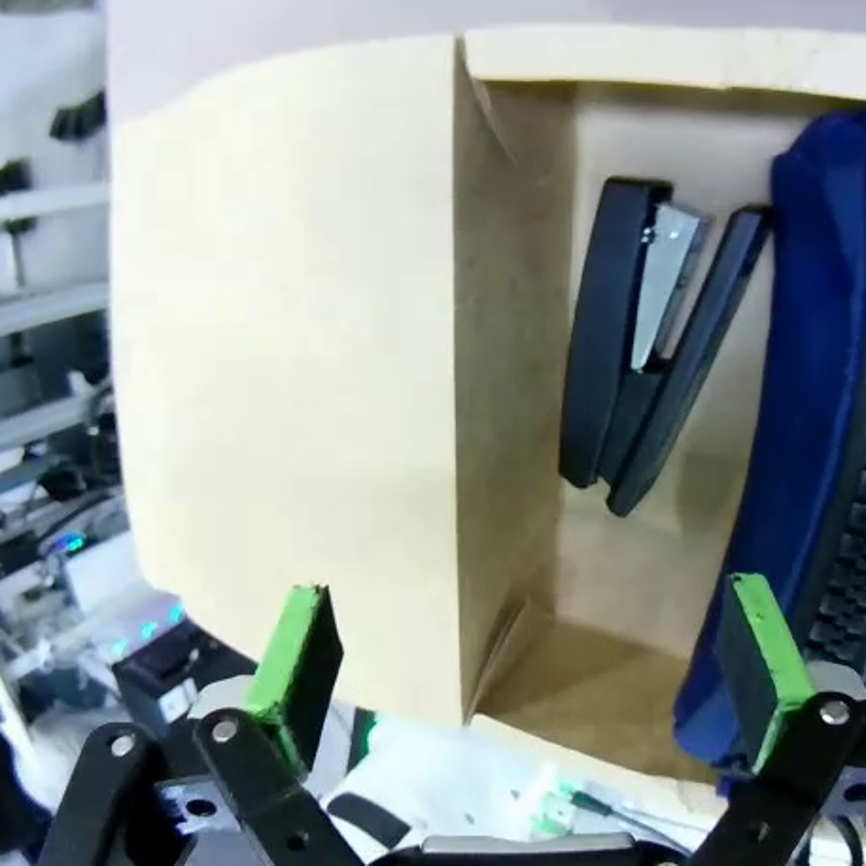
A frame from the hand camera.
Q: How should the box located at <348, 224> be displaced, using the camera's left/right, up/down and forward/back directions, so that it sits where the black stapler located at <643, 354> is?
(a) right: 98 mm, down: 36 mm and forward: 42 mm (b) left: 98 mm, down: 36 mm and forward: 42 mm (c) left: 98 mm, up: 36 mm and forward: 42 mm (d) right: 98 mm, up: 36 mm and forward: 42 mm
A: (a) right: 98 mm, down: 36 mm and forward: 42 mm
Q: Does the width of the black stapler fall short of 100 mm?
(a) Yes (b) No
A: (a) Yes
